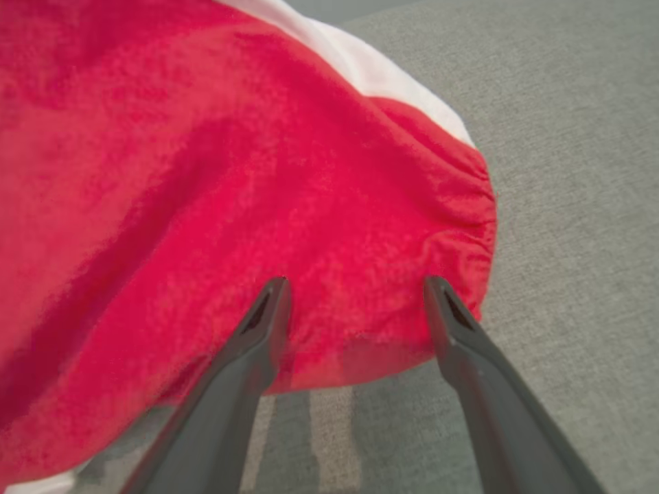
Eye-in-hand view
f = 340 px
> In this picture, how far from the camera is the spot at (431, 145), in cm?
11.0 cm
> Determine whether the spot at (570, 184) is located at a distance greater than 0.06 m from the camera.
Yes
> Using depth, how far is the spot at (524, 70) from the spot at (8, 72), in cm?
21.5 cm
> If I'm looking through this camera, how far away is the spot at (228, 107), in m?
0.107 m
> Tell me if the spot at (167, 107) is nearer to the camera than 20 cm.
Yes
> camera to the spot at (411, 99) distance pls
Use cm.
11.7 cm
